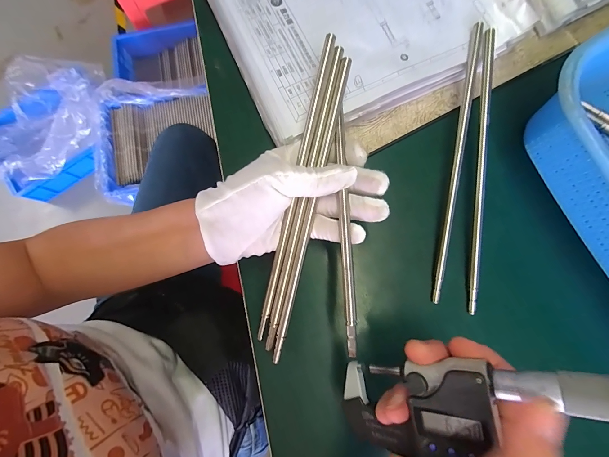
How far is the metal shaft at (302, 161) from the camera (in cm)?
22.7
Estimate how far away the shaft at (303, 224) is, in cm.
22.6
